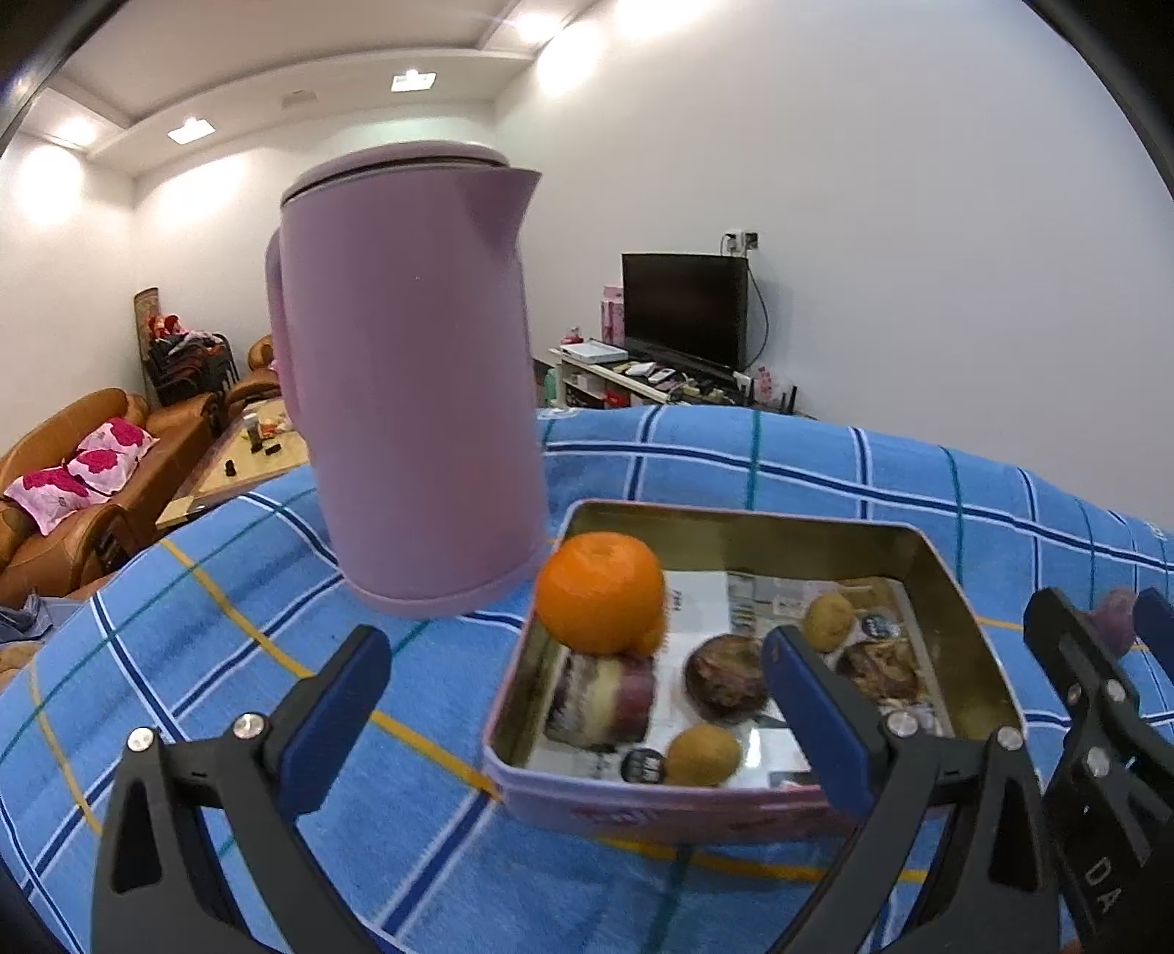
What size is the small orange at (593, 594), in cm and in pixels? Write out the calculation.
Real size ≈ 4.6 cm
Endpoints: (535, 594), (664, 594)
Apparent size = 664 − 535 = 129 px
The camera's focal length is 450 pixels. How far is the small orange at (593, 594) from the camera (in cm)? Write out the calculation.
Depth = focal length × real size / apparent size = 450 × 4.6 / 129 = 16.0 cm
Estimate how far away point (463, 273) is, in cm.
16.6
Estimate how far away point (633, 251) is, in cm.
210.2
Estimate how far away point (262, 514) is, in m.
0.265
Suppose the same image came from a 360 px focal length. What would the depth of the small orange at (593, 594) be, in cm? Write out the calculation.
Depth = focal length × real size / apparent size = 360 × 4.6 / 129 = 12.8 cm
